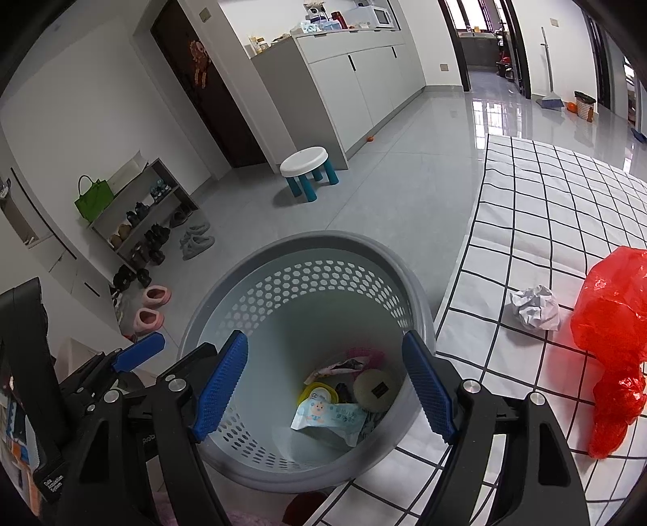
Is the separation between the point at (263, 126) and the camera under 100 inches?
yes
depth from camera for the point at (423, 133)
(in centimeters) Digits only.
141.2
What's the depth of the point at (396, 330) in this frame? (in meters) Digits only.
0.285
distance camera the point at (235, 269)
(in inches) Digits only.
11.8
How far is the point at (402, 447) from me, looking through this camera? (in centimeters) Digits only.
13.7
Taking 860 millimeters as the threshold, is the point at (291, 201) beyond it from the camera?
yes
